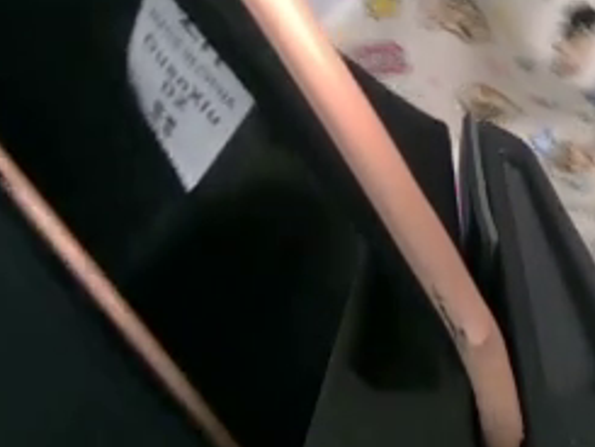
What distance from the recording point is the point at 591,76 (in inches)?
18.73

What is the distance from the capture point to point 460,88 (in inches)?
21.19

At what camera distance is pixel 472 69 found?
0.51m

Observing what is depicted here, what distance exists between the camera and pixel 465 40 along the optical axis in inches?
19.10

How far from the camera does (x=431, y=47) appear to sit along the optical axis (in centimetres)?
49.2

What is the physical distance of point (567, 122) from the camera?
55.5cm
